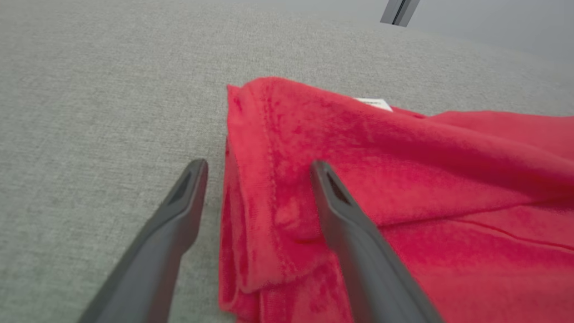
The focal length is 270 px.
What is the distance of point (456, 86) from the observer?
230 millimetres

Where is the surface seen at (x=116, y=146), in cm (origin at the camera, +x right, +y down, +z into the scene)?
(-8.8, -0.8, 13.3)

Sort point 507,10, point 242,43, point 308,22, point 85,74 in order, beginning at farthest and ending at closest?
point 507,10 > point 308,22 > point 242,43 > point 85,74

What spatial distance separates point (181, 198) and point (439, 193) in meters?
0.111

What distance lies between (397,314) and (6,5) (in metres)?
0.391

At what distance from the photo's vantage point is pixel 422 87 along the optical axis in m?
0.219

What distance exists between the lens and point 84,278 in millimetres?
96

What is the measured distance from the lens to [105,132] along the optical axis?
0.138m

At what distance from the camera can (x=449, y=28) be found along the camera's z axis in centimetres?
63.0

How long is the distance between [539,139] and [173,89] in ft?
0.736

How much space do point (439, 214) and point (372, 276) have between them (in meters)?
0.081

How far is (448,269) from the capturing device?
4.63 inches

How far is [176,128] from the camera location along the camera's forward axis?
0.484 feet

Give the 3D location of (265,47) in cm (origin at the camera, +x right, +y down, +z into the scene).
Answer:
(-1.8, -9.7, 22.6)

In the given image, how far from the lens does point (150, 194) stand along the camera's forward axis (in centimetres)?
12.0

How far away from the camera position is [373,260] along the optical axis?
67 millimetres

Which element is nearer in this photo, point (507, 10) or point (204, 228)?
point (204, 228)

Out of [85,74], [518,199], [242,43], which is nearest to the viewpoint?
[518,199]

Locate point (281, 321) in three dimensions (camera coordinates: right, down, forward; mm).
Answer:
(-2, 55, 96)

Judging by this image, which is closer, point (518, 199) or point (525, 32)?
point (518, 199)

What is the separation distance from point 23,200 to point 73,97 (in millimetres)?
72

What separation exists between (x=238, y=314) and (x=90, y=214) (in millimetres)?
74

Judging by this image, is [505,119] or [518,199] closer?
[518,199]
